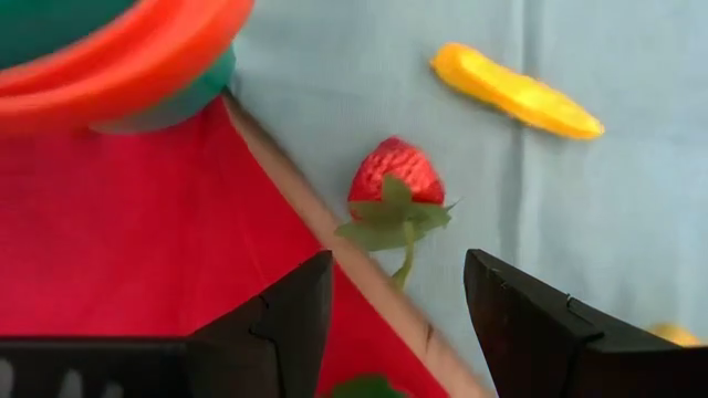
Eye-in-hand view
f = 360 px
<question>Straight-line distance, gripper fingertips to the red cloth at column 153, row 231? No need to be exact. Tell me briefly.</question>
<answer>approx 3 in</answer>
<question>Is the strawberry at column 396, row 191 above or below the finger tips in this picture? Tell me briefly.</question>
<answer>In the picture, the strawberry at column 396, row 191 is above the finger tips.</answer>
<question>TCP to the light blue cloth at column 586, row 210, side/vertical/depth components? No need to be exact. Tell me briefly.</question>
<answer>About 3 in right, 0 in up and 1 in forward.</answer>
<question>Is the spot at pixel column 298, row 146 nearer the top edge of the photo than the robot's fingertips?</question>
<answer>Yes.</answer>
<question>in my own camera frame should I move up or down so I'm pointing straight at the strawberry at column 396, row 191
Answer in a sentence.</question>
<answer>It has to go up to point at the strawberry at column 396, row 191.</answer>
